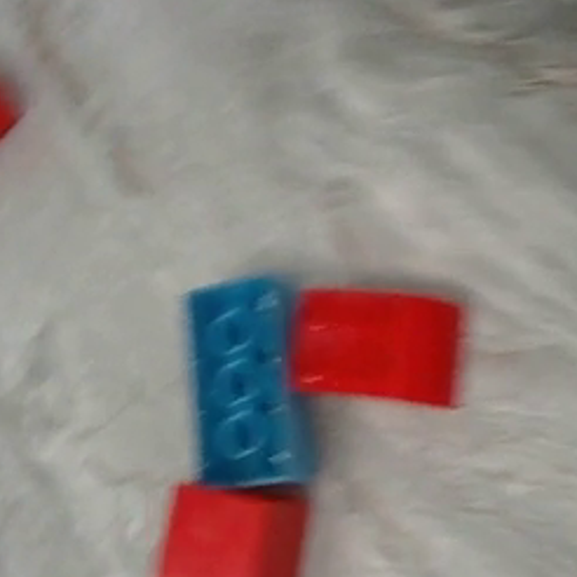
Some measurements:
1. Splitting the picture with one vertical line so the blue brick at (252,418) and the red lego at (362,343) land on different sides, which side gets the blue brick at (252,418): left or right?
left
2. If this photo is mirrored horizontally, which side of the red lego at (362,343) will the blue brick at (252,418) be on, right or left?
right
